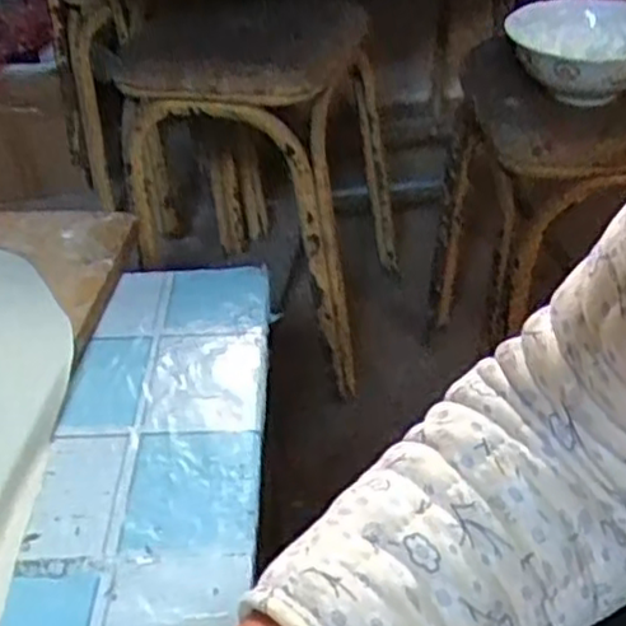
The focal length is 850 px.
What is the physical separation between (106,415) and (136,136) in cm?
58.8

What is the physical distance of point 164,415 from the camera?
1.903 ft

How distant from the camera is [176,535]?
1.650ft

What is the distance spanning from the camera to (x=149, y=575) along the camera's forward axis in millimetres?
480

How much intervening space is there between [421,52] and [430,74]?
117 mm

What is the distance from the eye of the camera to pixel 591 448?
0.347 m

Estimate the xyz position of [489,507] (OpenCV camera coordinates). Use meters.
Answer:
(0.070, 0.077, 0.344)

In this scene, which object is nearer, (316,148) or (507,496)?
(507,496)

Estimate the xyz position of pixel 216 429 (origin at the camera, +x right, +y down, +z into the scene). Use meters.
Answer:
(-0.064, 0.078, 0.569)

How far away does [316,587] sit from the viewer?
317 mm

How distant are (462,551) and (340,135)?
1.010 m

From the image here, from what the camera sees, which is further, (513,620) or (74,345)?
(74,345)

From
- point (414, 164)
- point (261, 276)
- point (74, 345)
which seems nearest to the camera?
point (74, 345)

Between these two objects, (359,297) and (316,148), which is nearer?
(316,148)

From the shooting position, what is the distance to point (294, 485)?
101.1 centimetres

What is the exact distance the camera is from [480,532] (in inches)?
13.39

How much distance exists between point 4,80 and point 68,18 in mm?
256

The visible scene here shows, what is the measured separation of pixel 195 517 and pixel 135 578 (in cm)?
5.0

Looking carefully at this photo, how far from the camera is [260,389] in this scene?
586 millimetres

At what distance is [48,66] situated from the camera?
66.24 inches

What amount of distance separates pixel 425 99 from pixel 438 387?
896 millimetres

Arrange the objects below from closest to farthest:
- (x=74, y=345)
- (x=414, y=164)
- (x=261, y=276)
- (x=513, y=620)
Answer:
(x=513, y=620)
(x=74, y=345)
(x=261, y=276)
(x=414, y=164)

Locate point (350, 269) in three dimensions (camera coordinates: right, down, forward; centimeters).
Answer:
(6.6, -7.7, 148.0)
